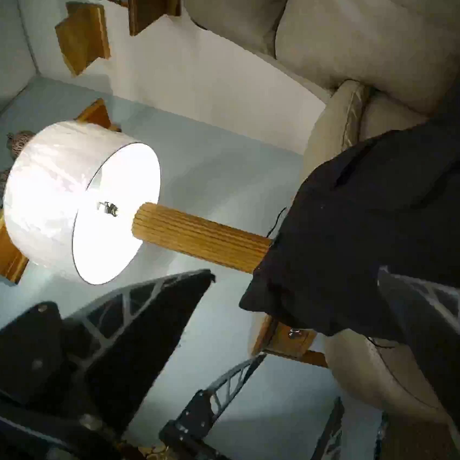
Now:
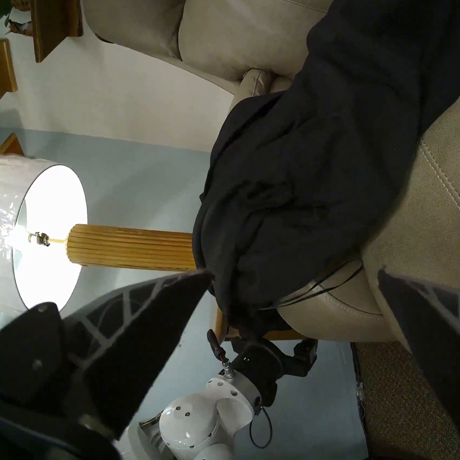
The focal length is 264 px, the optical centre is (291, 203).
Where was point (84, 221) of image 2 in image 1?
[155, 201]
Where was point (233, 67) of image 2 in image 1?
[329, 74]
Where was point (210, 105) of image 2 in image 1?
[297, 107]
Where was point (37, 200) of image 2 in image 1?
[112, 172]
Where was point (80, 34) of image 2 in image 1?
[178, 13]
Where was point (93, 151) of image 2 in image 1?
[176, 130]
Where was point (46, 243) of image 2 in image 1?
[114, 213]
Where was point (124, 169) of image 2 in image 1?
[202, 152]
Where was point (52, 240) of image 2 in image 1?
[120, 212]
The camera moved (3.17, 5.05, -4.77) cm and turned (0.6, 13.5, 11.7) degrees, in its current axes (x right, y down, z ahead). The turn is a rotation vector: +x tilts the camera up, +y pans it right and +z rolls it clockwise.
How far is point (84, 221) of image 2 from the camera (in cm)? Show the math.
Same point in image 1: (155, 201)
Lens distortion: too large to triangulate
Depth by eye ≈ 87.8 cm
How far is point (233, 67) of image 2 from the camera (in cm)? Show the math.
Same point in image 1: (329, 74)
Lens distortion: too large to triangulate
Depth by eye ≈ 58.2 cm
